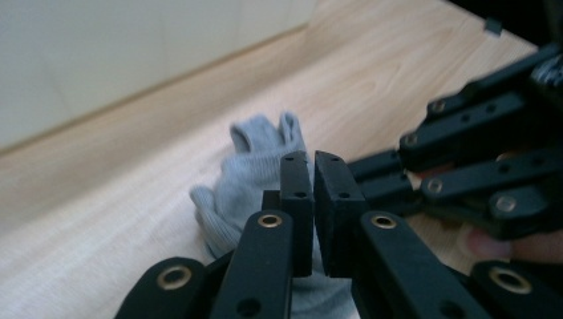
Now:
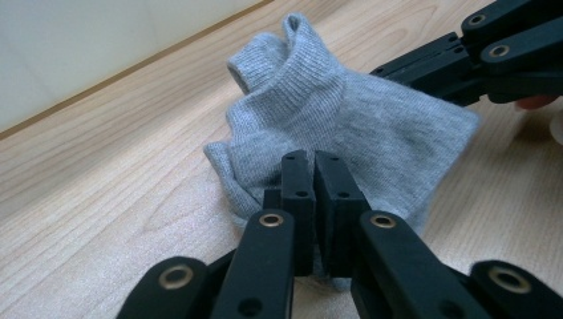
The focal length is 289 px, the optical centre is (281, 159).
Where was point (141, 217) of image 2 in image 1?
[149, 228]
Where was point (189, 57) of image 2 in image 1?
[191, 89]
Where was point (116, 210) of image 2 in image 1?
[127, 221]
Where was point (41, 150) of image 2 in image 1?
[58, 162]
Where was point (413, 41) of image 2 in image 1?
[380, 94]
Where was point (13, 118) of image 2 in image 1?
[35, 132]
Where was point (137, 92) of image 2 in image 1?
[145, 116]
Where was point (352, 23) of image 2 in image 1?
[331, 72]
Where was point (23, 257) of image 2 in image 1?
[43, 257]
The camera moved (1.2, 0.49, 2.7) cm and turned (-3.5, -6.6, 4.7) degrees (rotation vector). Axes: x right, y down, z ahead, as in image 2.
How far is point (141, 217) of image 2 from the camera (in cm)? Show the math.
Same point in image 1: (149, 228)
Lens distortion: small
Corrected for the turn = (149, 228) rotated by (3.5, 6.6, -4.7) degrees = (194, 216)
Shift in x = 194 - 141 = 53 px
Pixels from centre = 194 - 281 = -87 px
Depth = (focal length * move right - pixels from centre * move ahead) / shift = (289 * 1.2 - (-87) * 2.7) / 53 = (346.8 - (-234.9)) / 53 = 581.7 / 53 = 11.0 cm
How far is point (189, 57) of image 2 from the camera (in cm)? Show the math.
Same point in image 1: (191, 89)
Lens distortion: small
Corrected for the turn = (191, 89) rotated by (3.5, 6.6, -4.7) degrees = (219, 79)
Shift in x = 219 - 189 = 30 px
Pixels from centre = 219 - 281 = -62 px
Depth = (focal length * move right - pixels from centre * move ahead) / shift = (289 * 1.2 - (-62) * 2.7) / 30 = (346.8 - (-167.4)) / 30 = 514.2 / 30 = 17.1 cm
